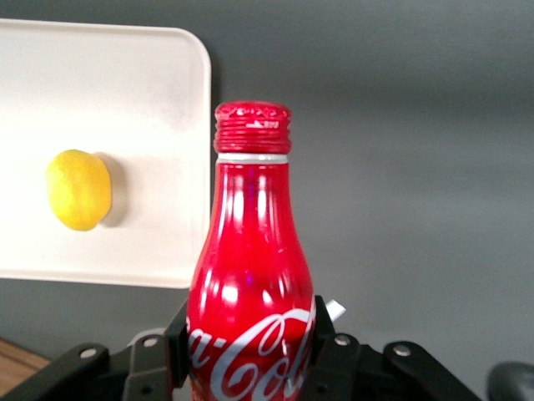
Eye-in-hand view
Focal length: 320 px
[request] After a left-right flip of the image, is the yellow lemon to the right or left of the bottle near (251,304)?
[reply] right
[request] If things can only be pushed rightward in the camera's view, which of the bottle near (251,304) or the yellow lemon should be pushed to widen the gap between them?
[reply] the bottle
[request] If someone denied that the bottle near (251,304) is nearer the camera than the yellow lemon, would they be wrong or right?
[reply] wrong
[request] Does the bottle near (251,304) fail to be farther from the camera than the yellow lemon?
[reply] yes
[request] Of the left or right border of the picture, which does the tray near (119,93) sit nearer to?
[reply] left
